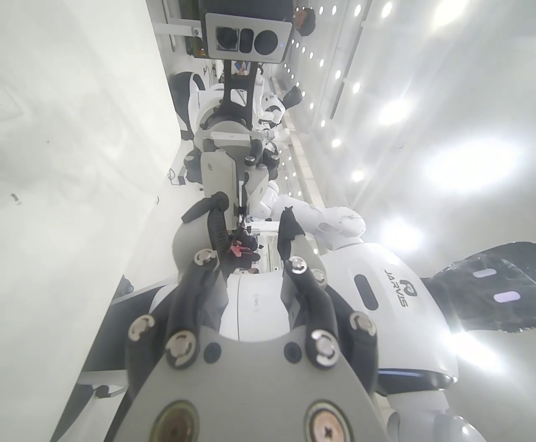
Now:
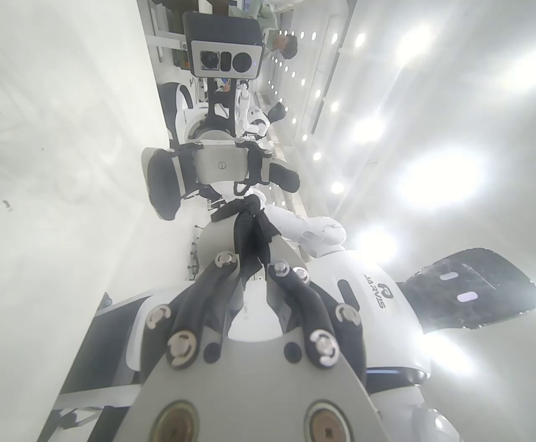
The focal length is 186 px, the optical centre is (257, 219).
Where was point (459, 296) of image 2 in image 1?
[496, 296]
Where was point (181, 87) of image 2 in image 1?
[195, 76]
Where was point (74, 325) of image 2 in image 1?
[90, 313]
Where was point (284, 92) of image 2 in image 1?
[301, 75]
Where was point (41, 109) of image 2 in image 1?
[44, 100]
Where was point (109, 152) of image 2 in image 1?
[118, 144]
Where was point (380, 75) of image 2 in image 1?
[409, 48]
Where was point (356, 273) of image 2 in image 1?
[375, 268]
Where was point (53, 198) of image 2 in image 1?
[62, 191]
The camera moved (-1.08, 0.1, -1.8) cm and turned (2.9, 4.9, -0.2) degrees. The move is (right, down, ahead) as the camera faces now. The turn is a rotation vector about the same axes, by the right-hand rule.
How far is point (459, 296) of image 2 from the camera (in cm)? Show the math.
In image 1: (496, 296)
Lens distortion: small
With the camera's turn undone = (496, 296) rotated by (-2.9, -4.9, 0.2) degrees = (462, 300)
Shift in y = 300 − 296 = 4 px, too small to triangulate
Depth ≈ 42.8 cm
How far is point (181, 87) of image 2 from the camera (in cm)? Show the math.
In image 1: (195, 76)
Lens distortion: small
With the camera's turn undone = (195, 76) rotated by (-2.9, -4.9, 0.2) degrees = (180, 86)
Shift in x = 180 − 181 = -1 px, too small to triangulate
Depth ≈ 209.5 cm
